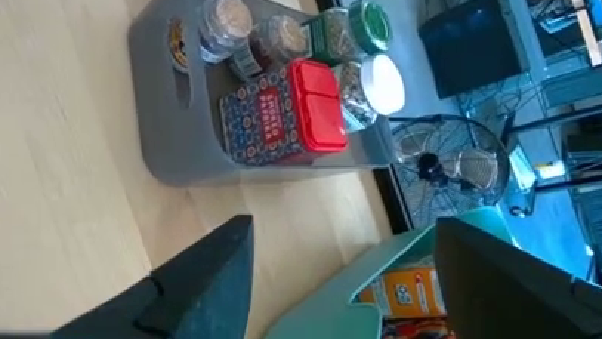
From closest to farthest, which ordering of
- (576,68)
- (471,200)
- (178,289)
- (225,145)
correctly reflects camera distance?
(178,289) → (225,145) → (471,200) → (576,68)

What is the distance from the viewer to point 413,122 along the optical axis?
195.3cm

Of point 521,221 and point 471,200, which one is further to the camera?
point 521,221

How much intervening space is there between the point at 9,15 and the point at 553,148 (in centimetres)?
365.4

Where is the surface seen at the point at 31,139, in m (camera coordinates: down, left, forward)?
(-0.017, 0.151, 0.269)

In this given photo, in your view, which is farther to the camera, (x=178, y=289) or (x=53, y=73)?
(x=53, y=73)

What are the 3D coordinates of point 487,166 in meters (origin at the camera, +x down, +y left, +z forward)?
(-0.012, -0.667, 1.713)

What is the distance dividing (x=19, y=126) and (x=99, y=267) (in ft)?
0.30

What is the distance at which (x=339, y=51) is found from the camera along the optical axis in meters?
0.38

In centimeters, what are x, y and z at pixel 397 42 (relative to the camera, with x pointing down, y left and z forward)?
(-67.8, -51.1, 253.4)

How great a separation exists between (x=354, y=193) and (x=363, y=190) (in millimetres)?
17

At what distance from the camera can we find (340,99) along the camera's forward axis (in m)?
0.36

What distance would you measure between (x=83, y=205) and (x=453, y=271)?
245 mm

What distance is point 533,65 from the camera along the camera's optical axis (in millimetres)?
2716

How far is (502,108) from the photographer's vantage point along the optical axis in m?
3.34

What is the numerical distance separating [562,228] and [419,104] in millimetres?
2175

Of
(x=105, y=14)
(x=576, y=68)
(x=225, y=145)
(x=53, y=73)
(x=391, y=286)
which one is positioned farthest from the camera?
(x=576, y=68)

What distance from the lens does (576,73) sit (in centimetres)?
281.8

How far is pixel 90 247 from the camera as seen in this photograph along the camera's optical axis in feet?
0.92

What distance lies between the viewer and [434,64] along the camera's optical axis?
279.9 centimetres

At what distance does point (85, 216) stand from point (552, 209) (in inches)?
161.83

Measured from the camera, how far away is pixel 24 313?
0.816 feet

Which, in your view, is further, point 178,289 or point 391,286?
point 391,286
